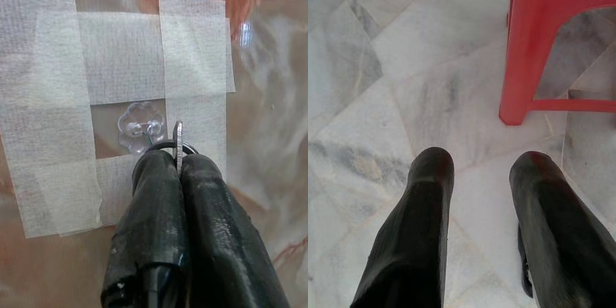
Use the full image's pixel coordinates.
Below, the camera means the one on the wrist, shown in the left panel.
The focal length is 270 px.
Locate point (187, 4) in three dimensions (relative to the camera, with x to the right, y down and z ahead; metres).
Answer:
(0.014, -0.065, 0.115)

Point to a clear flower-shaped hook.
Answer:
[139,127]

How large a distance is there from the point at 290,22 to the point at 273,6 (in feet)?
0.049

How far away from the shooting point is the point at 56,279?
12.6cm

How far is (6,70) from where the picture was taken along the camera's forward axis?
3.79 inches

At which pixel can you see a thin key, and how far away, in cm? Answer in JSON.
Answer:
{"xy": [177, 144], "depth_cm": 10.6}

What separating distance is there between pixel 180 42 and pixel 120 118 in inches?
1.69

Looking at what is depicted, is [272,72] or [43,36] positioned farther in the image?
[272,72]

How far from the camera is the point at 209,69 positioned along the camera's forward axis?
5.01 inches

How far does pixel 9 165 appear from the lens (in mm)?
105

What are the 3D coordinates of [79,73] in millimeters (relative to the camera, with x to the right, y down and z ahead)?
(-30, -32, 105)

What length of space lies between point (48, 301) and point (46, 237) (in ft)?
0.113

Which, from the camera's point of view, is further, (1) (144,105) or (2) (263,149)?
(2) (263,149)

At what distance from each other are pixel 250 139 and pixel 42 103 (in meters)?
0.108

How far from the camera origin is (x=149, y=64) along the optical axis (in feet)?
0.377

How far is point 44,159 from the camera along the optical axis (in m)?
0.109

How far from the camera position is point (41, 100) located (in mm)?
103

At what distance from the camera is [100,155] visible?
0.387 feet
